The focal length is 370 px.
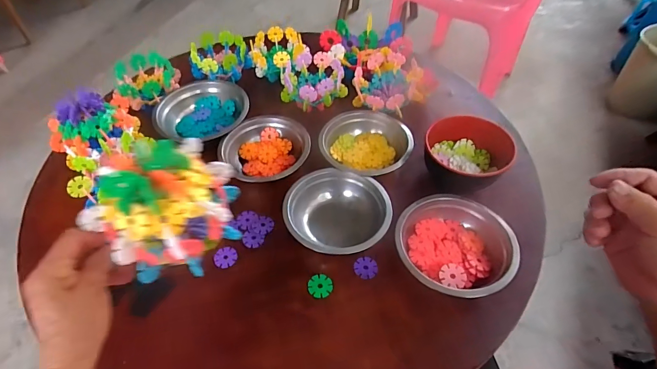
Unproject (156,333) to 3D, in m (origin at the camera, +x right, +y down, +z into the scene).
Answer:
(-0.209, 0.180, 0.421)

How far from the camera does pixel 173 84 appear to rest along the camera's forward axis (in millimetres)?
662

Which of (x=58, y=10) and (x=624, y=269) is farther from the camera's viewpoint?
(x=58, y=10)

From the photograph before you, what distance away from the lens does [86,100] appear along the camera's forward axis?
0.520m

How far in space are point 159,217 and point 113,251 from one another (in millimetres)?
42

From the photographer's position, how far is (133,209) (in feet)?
0.916

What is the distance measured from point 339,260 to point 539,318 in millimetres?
751

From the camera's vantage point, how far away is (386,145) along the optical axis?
0.611 m

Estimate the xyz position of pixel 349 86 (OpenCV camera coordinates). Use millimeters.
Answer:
(36, -176, 675)

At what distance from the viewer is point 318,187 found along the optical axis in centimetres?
51.8

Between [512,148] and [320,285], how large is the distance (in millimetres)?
326

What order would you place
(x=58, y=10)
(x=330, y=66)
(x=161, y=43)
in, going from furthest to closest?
1. (x=58, y=10)
2. (x=161, y=43)
3. (x=330, y=66)

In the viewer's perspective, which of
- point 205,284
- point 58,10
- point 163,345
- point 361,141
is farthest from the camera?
point 58,10

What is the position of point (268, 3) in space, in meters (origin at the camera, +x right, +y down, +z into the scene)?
(-0.326, -0.955, 1.966)

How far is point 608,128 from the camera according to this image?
4.645 feet

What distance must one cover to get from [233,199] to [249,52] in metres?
0.445

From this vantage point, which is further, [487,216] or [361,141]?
[361,141]

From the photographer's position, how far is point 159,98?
0.645m

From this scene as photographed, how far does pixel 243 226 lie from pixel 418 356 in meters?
0.288

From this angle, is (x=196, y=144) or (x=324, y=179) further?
(x=324, y=179)

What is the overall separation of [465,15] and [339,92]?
3.573 ft

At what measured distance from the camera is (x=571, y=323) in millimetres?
920

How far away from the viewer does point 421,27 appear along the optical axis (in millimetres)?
1679
